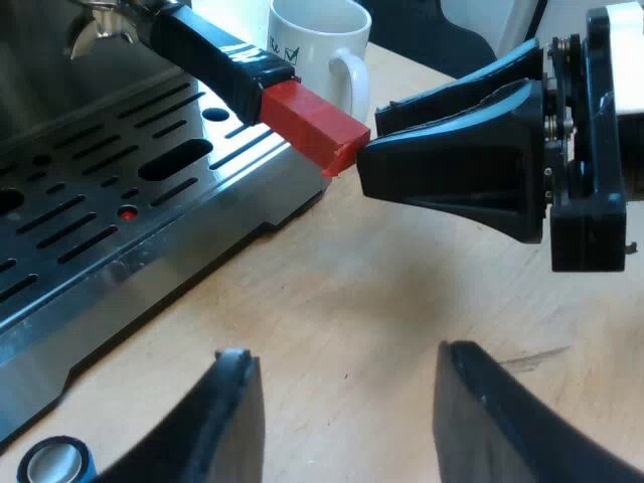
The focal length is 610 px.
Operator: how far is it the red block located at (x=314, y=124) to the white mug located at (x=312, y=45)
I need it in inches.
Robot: 9.1
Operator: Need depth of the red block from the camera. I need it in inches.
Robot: 9.9
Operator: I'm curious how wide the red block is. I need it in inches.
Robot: 1.0
